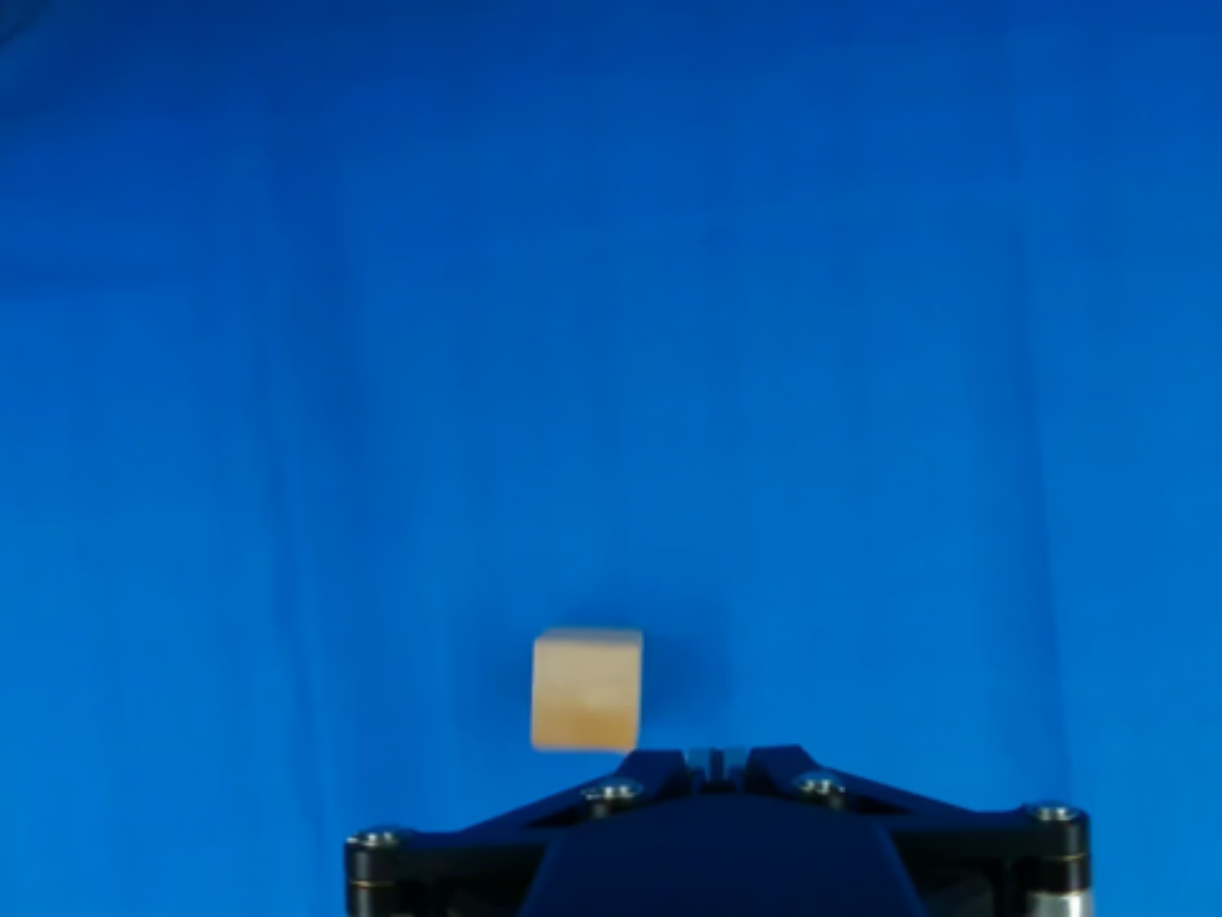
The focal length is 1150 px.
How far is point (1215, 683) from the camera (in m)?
0.356
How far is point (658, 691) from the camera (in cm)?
35.7
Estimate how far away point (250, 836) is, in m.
0.360
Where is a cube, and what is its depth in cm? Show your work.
Position in the image: (589, 661)
Edge pixels: (588, 630), (588, 750)
Size in pixels = 750 - 630 = 120 px
Real size ~ 3.3 cm
Depth = focal length * real size / size in pixels = 1150 * 3.3 / 120 = 31.6 cm
